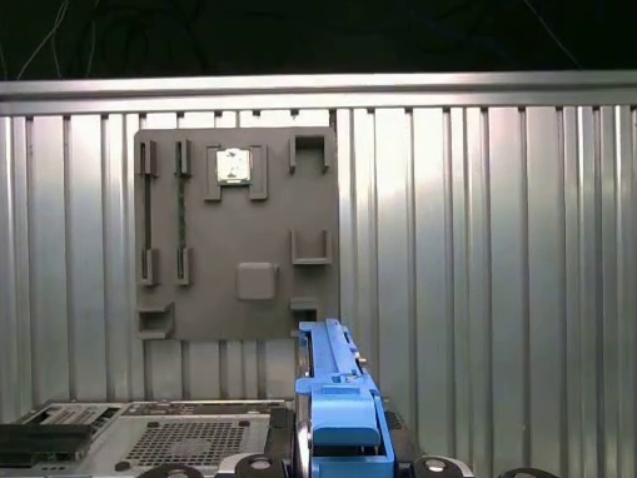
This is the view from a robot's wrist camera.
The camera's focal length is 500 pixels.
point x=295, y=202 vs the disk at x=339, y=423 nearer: The disk at x=339, y=423
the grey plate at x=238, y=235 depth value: 50.7 cm
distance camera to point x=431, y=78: 52.8 cm
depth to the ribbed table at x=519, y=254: 53.3 cm
